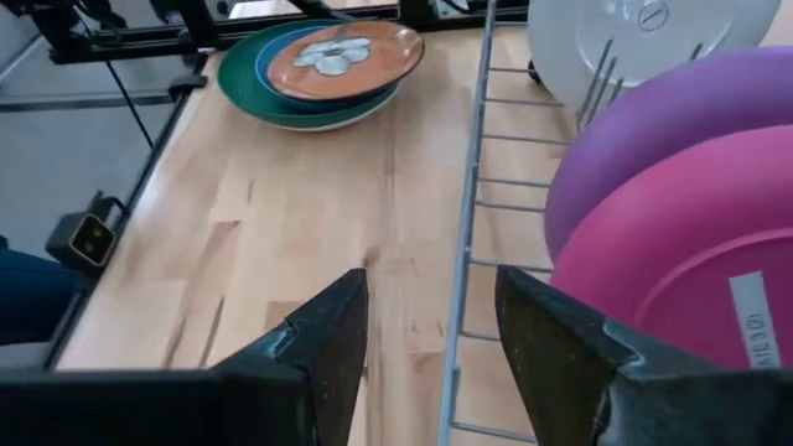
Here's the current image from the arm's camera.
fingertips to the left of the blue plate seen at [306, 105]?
No.
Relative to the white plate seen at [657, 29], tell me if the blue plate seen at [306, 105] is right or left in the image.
Left.
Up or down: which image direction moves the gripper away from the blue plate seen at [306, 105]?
Down.
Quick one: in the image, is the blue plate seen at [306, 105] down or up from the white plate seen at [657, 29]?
Down.
